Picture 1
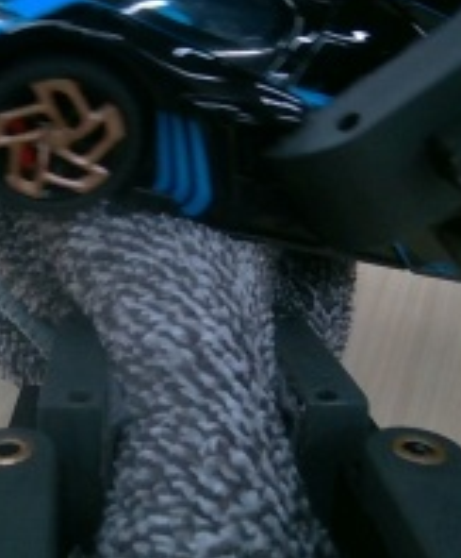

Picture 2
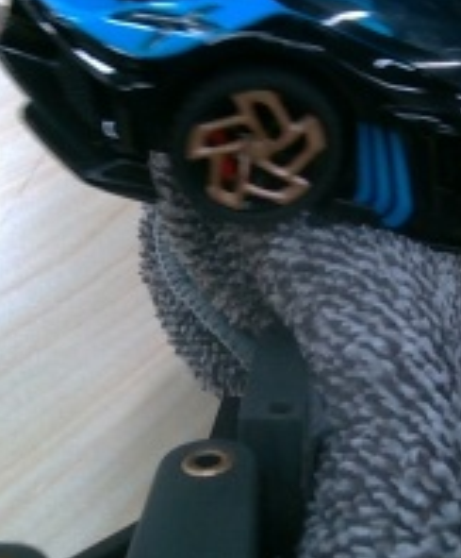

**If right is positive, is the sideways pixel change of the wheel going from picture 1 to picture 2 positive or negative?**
positive

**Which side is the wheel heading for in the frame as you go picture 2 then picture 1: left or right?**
left

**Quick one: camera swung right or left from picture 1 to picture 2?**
left

